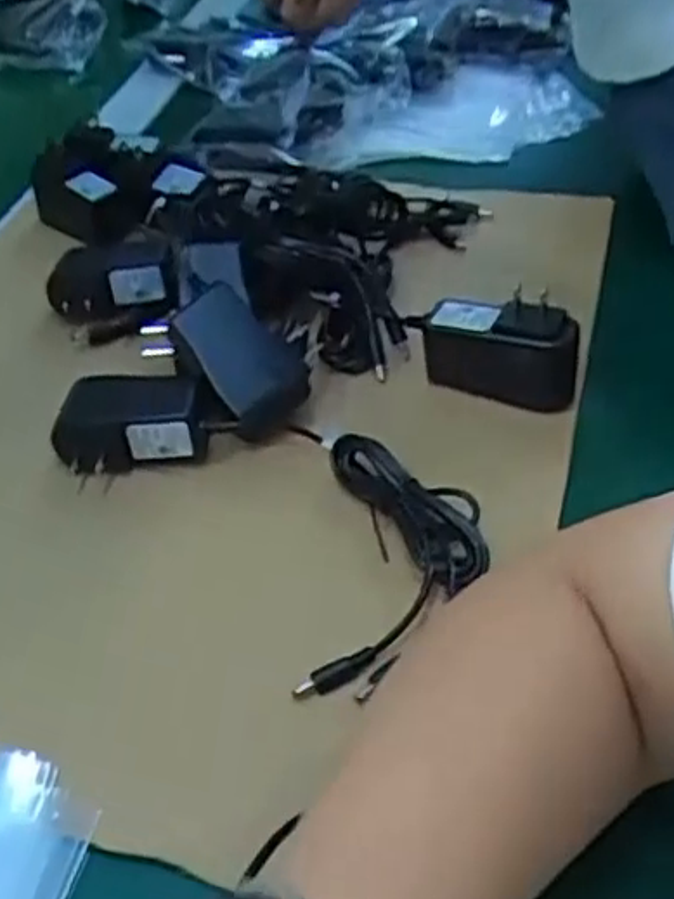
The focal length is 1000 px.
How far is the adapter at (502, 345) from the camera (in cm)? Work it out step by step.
Opposite edges: (404, 320), (577, 369)
Real span ≈ 8.9 cm
Span in the image = √((577 - 404)² + (369 - 320)²) = 180 px
Distance from the camera = focal length × real span / span in the image = 1000 × 8.9 / 180 = 49.4 cm
